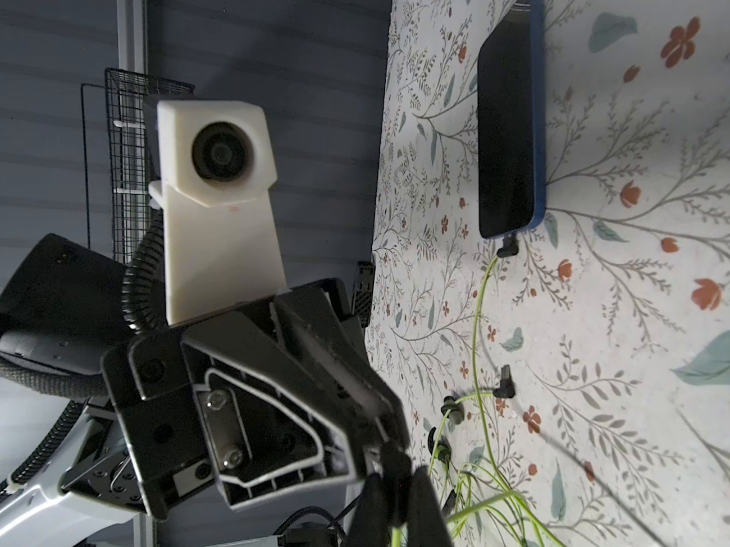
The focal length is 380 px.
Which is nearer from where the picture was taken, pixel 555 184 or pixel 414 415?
pixel 555 184

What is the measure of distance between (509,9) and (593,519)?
1.046 ft

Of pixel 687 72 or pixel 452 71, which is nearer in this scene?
pixel 687 72

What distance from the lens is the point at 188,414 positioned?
5.39 inches

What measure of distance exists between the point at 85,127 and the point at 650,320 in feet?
2.284

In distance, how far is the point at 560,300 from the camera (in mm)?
211

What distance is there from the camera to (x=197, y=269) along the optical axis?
0.473 feet

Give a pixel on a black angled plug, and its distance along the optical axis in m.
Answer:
(508, 251), 0.256 m

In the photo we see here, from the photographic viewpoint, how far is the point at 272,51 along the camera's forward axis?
2.093ft

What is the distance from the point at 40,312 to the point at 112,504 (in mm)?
128

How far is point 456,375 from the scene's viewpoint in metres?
0.334

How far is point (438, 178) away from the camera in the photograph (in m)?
0.391

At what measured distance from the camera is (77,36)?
56.0cm

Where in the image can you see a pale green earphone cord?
(396, 540)

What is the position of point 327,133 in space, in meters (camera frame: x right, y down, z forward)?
(-0.063, -0.227, 0.671)

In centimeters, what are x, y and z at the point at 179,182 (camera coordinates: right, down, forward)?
(-5.8, -2.7, 12.8)

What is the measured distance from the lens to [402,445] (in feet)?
0.380

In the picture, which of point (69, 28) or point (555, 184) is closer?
point (555, 184)

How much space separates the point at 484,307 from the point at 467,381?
6.4cm
